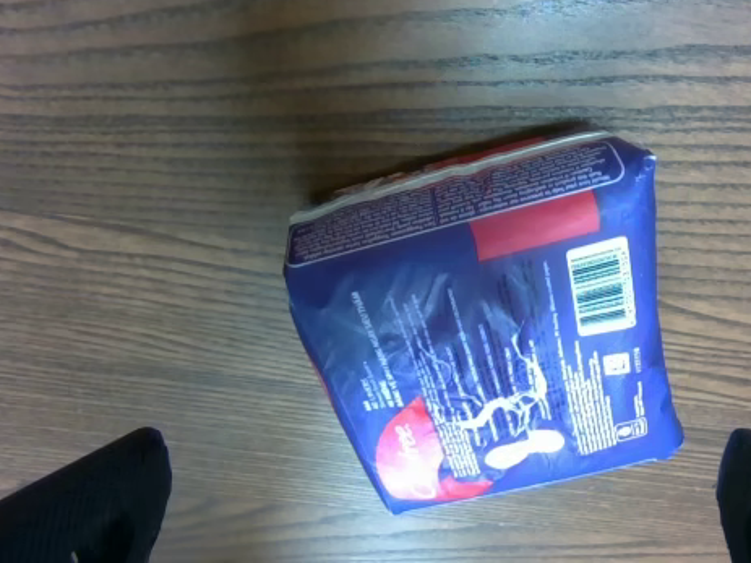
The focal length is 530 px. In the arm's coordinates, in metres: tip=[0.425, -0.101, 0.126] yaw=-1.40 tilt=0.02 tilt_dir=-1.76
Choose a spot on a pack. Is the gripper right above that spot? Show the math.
Pack: pixel (469, 270)
Going straight down, the gripper lands at: (425, 275)
Gap right in the picture ≈ 0.013 m
Gap up in the picture ≈ 0.002 m
Picture right, in the arm's axes = (cos(yaw), sin(yaw)) = (cos(-1.40), sin(-1.40)) = (0.170, -0.985)
Picture up, in the arm's axes = (-sin(yaw), cos(yaw)) = (0.985, 0.170)
Move = gap right · picture right + gap up · picture up = 0.013 · (0.170, -0.985) + 0.002 · (0.985, 0.170) = (0.004, -0.012) m
New position = tip + move = (0.425, -0.101) + (0.004, -0.012) = (0.429, -0.113) m
Length of the move = √(0.004² + (-0.012)²) = 0.013 m
Lined up (within 0.02 m)? 0.013 < 0.02, so yes
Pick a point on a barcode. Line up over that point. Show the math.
Barcode: pixel (599, 262)
Going straight down, the gripper lands at: (425, 275)
Gap right in the picture ≈ 0.053 m
Gap up in the picture ≈ 0.005 m
Picture right, in the arm's axes = (cos(yaw), sin(yaw)) = (cos(-1.40), sin(-1.40)) = (0.170, -0.985)
Picture up, in the arm's axes = (-sin(yaw), cos(yaw)) = (0.985, 0.170)
Move = gap right · picture right + gap up · picture up = 0.053 · (0.170, -0.985) + 0.005 · (0.985, 0.170) = (0.014, -0.051) m
New position = tip + move = (0.425, -0.101) + (0.014, -0.051) = (0.439, -0.152) m
Length of the move = √(0.014² + (-0.051)²) = 0.053 m
Already lined up (within 0.02 m)? 0.053 ≥ 0.02, so no
